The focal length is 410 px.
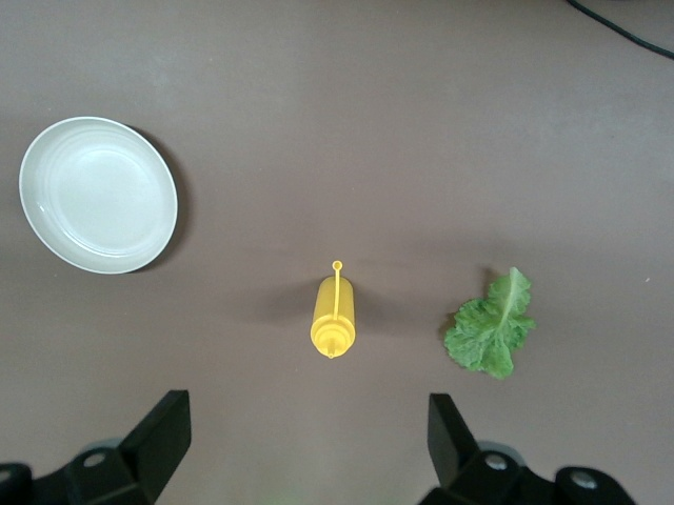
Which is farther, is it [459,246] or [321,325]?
[459,246]

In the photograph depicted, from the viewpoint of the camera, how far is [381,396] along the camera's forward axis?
612 millimetres

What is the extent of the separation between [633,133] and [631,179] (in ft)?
0.193

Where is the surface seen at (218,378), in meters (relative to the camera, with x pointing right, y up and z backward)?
(-0.180, -0.185, -0.605)

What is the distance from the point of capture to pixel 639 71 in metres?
0.494

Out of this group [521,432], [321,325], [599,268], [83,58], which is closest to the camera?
[321,325]

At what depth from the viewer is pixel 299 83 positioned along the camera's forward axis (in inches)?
19.68

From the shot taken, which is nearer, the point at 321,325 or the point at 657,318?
the point at 321,325

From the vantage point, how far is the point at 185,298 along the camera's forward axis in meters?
0.573

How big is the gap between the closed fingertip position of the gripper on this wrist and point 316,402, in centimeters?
48.1

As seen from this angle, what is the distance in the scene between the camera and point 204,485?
25.79 inches

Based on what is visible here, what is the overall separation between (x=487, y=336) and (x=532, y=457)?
243 mm

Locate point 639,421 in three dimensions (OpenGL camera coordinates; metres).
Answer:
(0.462, -0.258, -0.621)

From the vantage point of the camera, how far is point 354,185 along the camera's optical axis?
53.2cm

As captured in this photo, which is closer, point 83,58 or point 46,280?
point 83,58

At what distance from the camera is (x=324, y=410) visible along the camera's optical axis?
61.9 cm

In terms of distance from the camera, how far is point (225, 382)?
23.90 inches

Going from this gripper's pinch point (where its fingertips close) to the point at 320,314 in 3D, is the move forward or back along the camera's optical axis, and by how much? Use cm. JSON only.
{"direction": "forward", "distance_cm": 28.6}

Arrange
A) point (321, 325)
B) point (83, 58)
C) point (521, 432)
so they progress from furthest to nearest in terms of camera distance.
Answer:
1. point (521, 432)
2. point (83, 58)
3. point (321, 325)

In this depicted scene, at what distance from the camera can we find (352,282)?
56.7 cm

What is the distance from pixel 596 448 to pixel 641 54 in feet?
1.866

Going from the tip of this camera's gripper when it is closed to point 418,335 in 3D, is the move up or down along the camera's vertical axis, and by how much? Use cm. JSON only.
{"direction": "down", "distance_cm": 5.7}

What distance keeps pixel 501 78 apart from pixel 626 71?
5.98 inches

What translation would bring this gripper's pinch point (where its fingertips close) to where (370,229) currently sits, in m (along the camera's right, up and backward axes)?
(0.052, 0.092, -0.383)

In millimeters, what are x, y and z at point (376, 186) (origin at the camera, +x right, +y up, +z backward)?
(48, 88, -532)

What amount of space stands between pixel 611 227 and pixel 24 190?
2.518ft
